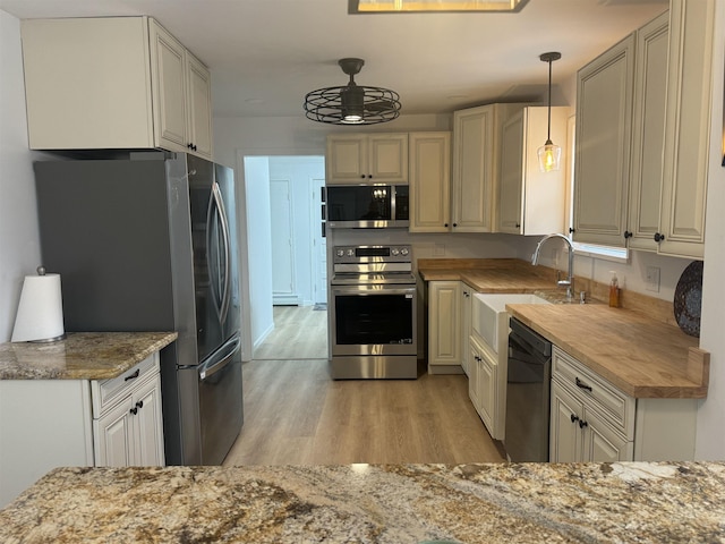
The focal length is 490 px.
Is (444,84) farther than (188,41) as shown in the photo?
Yes

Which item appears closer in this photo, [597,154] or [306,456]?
[597,154]

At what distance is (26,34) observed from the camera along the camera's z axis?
2309mm

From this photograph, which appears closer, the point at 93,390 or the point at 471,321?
the point at 93,390

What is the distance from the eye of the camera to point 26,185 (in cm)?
230

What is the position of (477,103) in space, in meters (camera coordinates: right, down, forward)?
(0.99, -1.44, 4.21)

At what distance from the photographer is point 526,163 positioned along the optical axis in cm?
347

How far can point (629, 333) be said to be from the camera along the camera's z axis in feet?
6.91

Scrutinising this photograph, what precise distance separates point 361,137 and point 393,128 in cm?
42

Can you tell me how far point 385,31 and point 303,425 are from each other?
2519mm

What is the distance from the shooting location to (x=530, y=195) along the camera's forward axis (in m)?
3.52

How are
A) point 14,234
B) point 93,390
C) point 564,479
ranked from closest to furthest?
point 564,479
point 93,390
point 14,234

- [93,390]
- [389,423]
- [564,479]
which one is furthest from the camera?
[389,423]

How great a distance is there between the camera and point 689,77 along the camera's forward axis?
5.17ft

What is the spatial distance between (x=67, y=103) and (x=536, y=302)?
2.87 m

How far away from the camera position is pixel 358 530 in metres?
0.77

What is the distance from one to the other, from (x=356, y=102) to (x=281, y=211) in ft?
16.1

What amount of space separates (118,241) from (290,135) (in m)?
2.70

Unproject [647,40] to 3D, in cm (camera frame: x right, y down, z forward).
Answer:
(111, -90, 192)

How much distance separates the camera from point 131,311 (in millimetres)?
2359

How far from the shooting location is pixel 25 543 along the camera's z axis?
754 millimetres

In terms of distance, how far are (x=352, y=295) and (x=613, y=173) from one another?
2432 millimetres

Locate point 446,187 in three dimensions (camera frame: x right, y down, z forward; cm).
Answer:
(77, -77, 448)
